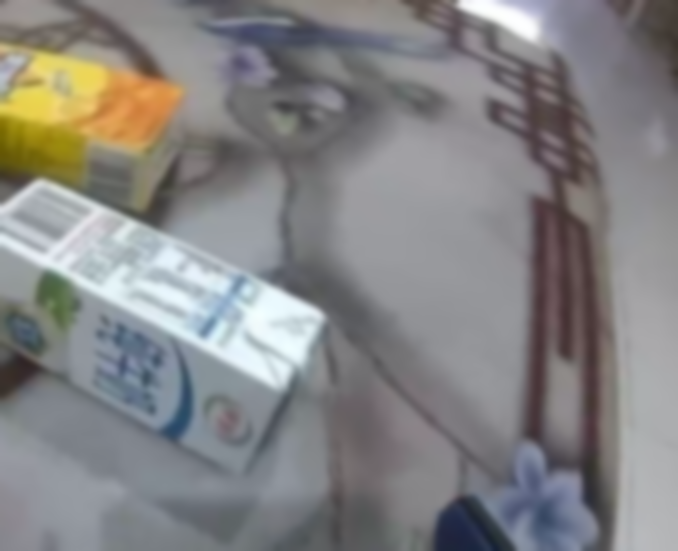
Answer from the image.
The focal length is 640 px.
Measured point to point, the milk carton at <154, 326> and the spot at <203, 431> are 1.6 in apart.
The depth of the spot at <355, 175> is 13.4 in.
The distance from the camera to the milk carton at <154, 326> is 6.9 in.
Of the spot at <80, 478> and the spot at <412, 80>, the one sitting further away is the spot at <412, 80>.
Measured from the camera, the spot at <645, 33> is 152.8 in away.
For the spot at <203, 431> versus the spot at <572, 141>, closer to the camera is the spot at <203, 431>.
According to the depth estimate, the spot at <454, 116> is 16.7 in from the camera.
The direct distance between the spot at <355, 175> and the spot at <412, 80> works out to 5.5 in.
